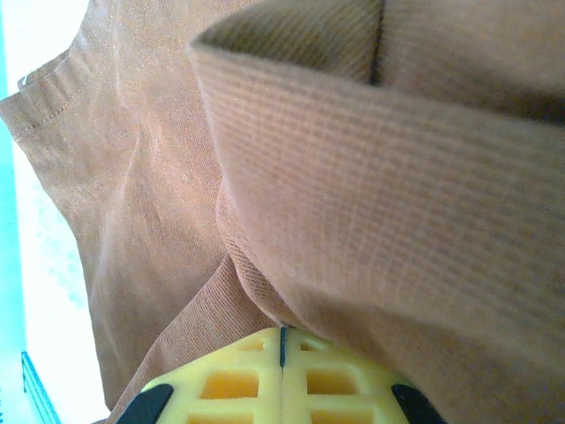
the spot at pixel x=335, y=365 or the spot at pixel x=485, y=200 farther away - The spot at pixel x=335, y=365.
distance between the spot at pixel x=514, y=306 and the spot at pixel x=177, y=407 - 0.055 metres.
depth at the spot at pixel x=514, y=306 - 0.049 metres.
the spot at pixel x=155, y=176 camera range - 0.168 metres.
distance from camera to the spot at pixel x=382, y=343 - 0.069 metres.
